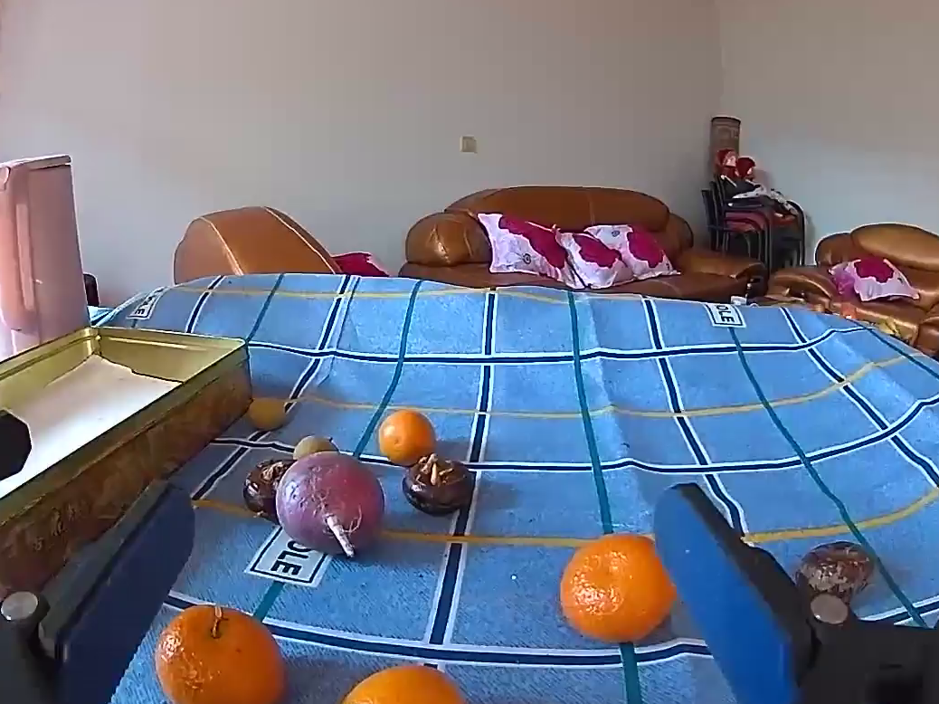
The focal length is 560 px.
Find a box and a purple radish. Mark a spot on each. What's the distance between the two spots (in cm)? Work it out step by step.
Box: pixel (6, 542), depth: about 19.2 cm
Purple radish: pixel (327, 497), depth: about 24.3 cm
Gap across the image: about 15.4 cm
Depth gap = 24.3 - 19.2 = 5.1 cm
Straight-line distance = sqrt(gap across the image^2 + depth gap^2) = sqrt(15.4^2 + 5.1^2) = 16.2 cm
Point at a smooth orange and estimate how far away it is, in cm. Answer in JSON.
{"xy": [620, 591], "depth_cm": 18.6}
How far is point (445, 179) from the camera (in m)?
3.02
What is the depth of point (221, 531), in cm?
27.0
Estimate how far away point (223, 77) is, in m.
2.35
